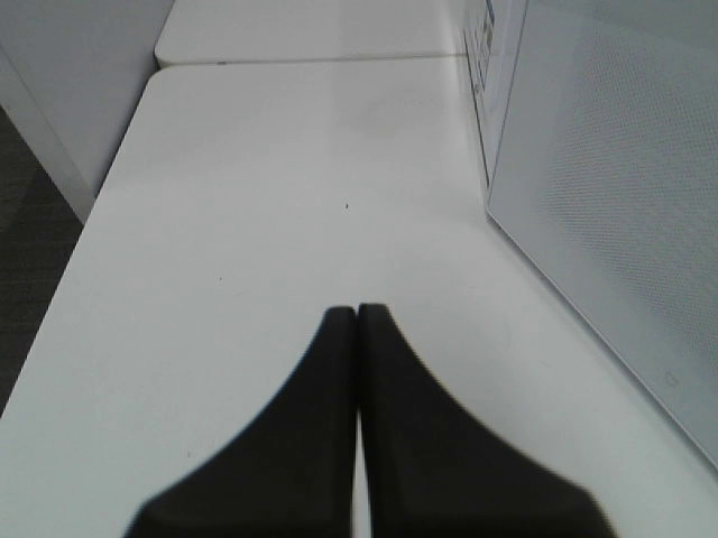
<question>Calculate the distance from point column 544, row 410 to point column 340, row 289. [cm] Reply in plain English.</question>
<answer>As the crow flies, point column 544, row 410 to point column 340, row 289 is 16.4 cm.</answer>
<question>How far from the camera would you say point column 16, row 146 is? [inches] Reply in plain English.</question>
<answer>From the lens, point column 16, row 146 is about 67.0 in away.</answer>
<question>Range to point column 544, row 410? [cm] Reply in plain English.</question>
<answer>Relative to the camera, point column 544, row 410 sits at a depth of 35.3 cm.</answer>
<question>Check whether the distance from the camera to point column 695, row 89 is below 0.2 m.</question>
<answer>no</answer>
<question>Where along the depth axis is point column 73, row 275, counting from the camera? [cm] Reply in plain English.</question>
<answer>Point column 73, row 275 lies at roughly 44.6 cm from the camera.</answer>
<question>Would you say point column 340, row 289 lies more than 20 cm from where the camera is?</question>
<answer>yes</answer>
